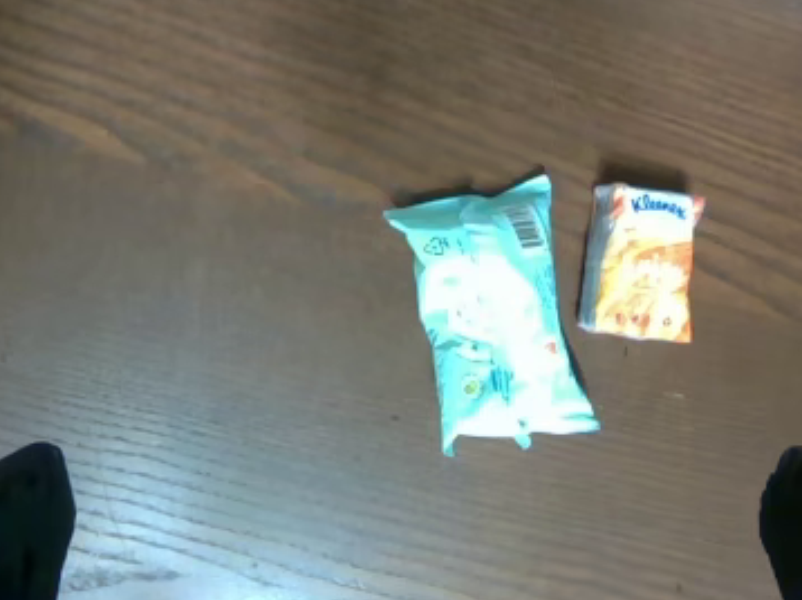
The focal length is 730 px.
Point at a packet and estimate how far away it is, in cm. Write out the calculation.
Position in the image: (480, 238)
Edges: (467, 195), (525, 446)
Size in the image = sqrt((525 - 467)^2 + (446 - 195)^2) = 258 px
Physical size: about 12.2 cm
Depth = focal length * physical size / size in the image = 730 * 12.2 / 258 = 34.5 cm
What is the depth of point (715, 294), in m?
0.391
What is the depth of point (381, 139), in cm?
36.3
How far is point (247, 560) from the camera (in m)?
0.342
